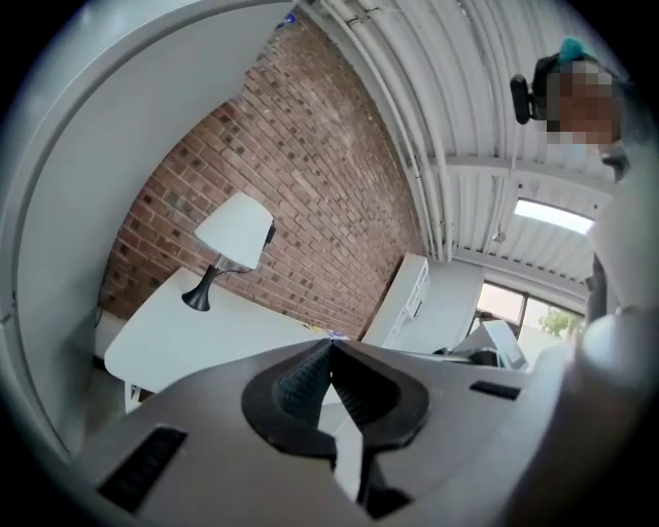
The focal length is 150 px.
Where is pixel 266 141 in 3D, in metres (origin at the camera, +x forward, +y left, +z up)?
(0.656, 0.329, 0.623)

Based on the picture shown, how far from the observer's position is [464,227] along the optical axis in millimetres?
2141

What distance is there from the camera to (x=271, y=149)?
0.687 metres

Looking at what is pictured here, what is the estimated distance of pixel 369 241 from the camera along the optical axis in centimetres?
142.7

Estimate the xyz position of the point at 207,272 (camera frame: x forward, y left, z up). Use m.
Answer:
(0.418, 0.385, -0.032)

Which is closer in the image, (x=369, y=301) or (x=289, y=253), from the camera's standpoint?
(x=289, y=253)

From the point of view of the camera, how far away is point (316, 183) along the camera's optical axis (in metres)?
0.919

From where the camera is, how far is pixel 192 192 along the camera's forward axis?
518 mm

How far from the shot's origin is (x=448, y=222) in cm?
182.4

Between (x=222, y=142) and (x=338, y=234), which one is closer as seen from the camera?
(x=222, y=142)

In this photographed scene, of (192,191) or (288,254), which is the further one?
(288,254)

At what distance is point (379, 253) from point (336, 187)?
2.835 feet

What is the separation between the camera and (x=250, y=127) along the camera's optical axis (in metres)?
0.582

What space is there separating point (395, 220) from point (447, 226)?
943mm

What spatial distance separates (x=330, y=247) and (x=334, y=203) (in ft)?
1.037

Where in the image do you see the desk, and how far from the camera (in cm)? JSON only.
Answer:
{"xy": [205, 330], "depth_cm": 33.8}

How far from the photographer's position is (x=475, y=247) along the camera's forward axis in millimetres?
2347

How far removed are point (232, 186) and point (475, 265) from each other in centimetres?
375.8
